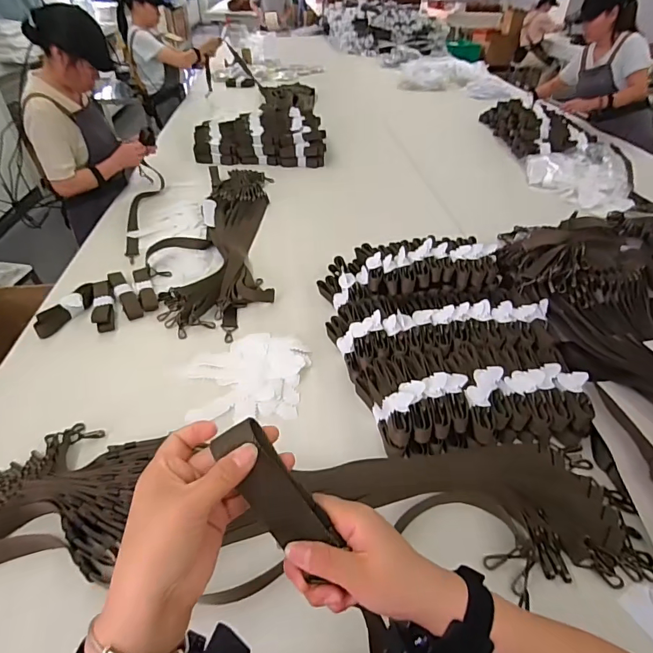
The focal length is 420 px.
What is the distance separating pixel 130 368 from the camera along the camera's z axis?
95.8 centimetres

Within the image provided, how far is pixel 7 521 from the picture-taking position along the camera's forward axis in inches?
25.53

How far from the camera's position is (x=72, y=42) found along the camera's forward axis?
4.495 feet

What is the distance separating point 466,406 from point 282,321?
49.9cm

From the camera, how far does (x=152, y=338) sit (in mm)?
1019

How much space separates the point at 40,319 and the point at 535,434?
3.719 ft

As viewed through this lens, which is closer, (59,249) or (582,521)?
(582,521)

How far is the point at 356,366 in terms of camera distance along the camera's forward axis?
3.008ft

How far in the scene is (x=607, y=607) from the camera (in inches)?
23.54

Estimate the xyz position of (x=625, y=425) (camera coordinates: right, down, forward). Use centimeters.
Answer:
(55.4, 18.3, 77.2)

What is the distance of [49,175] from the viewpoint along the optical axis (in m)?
1.424

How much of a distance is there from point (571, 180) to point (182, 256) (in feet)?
5.316

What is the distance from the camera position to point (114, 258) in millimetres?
1269

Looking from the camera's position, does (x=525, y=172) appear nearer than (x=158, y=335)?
No

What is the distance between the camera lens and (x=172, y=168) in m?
1.760

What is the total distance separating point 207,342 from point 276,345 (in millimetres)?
171

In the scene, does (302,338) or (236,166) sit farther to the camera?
(236,166)

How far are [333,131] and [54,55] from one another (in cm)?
155.1

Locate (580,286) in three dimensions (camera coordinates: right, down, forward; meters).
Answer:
(0.603, -0.095, 0.991)

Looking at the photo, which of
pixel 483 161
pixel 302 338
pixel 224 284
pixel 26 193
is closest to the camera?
pixel 302 338

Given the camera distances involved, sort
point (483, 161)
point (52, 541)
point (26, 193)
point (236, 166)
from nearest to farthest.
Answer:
point (52, 541) < point (26, 193) < point (236, 166) < point (483, 161)

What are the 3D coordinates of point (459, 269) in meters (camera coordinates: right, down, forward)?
(0.338, -0.144, 1.058)

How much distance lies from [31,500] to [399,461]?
61.3cm
